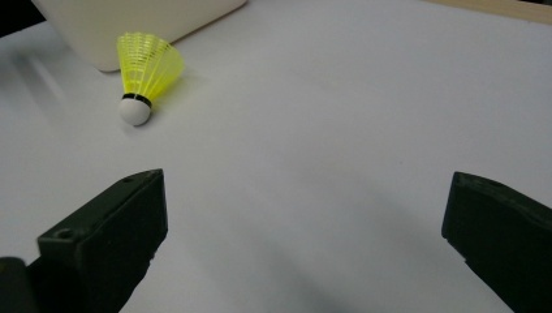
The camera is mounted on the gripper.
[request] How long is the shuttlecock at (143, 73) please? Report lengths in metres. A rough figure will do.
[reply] About 0.07 metres, I think.
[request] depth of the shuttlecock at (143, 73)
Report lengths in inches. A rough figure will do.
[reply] Around 10 inches.
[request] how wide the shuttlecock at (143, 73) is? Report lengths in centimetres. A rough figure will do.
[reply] About 5 centimetres.
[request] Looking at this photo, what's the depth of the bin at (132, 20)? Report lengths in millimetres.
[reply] I'd estimate 314 millimetres.
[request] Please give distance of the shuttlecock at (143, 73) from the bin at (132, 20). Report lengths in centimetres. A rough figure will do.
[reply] Roughly 10 centimetres.
